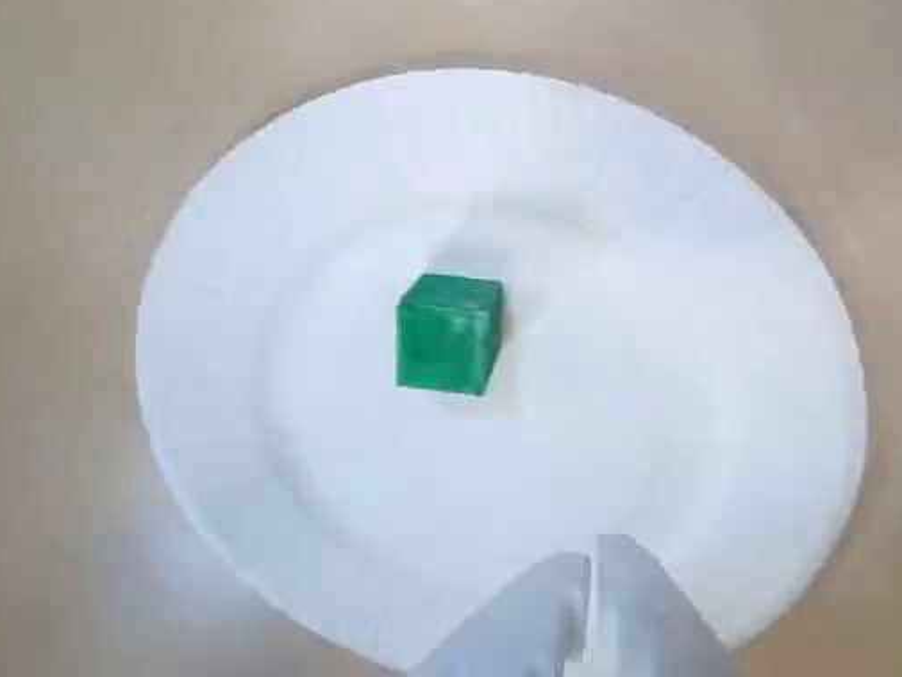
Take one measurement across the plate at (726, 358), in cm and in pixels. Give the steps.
Real size ≈ 19.0 cm
Edges: (136, 373), (863, 373)
Size in the image = 863 - 136 = 727 px
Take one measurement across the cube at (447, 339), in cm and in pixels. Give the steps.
Real size ≈ 3.0 cm
Edges: (441, 392), (456, 275)
Size in the image = sqrt((456 - 441)^2 + (392 - 275)^2) = 118 px
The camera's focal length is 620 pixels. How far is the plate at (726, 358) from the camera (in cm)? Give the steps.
Distance from the camera = focal length * real size / size in the image = 620 * 19.0 / 727 = 16.2 cm
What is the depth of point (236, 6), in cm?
14.1
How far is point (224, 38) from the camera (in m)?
0.14
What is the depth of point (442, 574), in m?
0.20
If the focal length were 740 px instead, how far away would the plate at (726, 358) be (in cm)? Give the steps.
Distance from the camera = focal length * real size / size in the image = 740 * 19.0 / 727 = 19.3 cm
